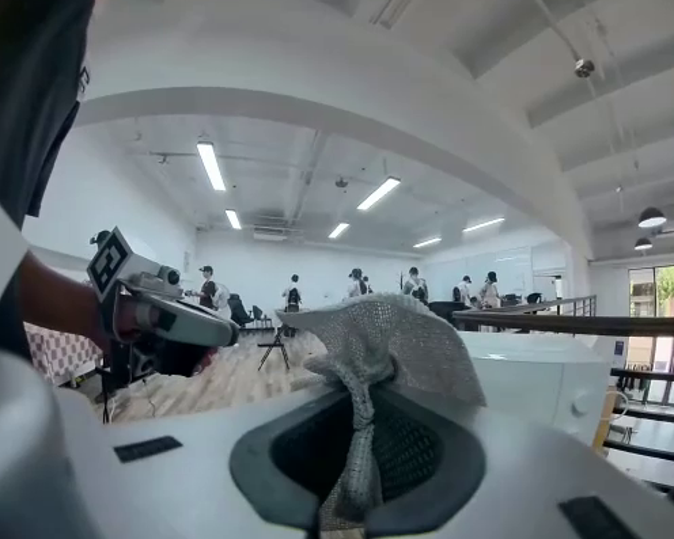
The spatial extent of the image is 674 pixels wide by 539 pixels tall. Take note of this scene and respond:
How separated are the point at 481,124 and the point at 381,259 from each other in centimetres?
504.1

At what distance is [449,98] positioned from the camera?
142.8 cm

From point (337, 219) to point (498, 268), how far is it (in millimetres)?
4865

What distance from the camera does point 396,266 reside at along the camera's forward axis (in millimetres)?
6477

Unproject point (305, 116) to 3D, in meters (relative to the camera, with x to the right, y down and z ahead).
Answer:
(-0.217, -0.936, 1.122)

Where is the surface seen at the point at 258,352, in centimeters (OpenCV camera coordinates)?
(-161.9, 165.5, 395.7)

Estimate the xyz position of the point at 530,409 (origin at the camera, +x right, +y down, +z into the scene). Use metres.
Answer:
(0.364, 0.269, 0.241)

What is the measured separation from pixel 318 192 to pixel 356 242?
2.042 meters

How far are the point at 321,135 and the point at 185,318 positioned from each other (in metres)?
3.366

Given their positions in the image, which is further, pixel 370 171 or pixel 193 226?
pixel 193 226

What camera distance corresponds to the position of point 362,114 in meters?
1.095

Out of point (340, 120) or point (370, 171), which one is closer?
point (340, 120)

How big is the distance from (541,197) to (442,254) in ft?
12.601

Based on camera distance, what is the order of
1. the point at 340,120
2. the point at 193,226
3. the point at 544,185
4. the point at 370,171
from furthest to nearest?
the point at 193,226, the point at 370,171, the point at 544,185, the point at 340,120

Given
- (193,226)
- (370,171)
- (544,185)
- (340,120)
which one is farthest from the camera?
(193,226)

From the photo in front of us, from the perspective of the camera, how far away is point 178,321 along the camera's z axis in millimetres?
177

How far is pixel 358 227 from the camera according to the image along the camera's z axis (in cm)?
622.2

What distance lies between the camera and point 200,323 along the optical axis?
0.186 m

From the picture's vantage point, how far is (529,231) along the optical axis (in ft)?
13.109

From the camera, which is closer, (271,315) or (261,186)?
(261,186)

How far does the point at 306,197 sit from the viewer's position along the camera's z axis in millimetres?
4826

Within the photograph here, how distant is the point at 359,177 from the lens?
4194 millimetres

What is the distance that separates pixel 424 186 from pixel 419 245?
2032 mm
